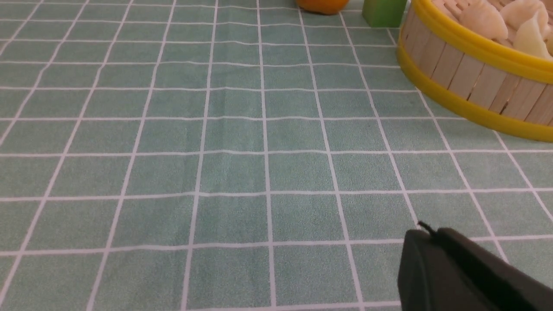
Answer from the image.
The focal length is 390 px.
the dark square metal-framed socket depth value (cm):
Not in this picture
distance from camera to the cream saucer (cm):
Not visible
